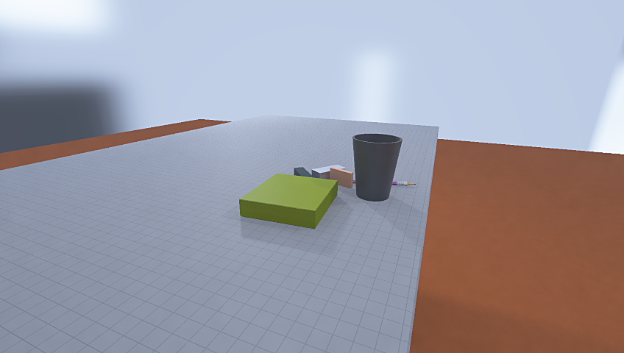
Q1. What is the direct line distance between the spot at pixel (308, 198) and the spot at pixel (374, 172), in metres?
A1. 0.12

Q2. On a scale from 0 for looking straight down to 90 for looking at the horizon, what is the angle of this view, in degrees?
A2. 71

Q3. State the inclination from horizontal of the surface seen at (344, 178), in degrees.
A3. 90

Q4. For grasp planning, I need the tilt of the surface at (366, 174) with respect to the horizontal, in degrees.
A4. 83

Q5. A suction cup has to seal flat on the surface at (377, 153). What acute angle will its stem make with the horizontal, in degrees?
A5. 7

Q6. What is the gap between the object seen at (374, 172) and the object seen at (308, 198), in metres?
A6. 0.03

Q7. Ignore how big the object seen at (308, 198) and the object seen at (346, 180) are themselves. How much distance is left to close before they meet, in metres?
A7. 0.04

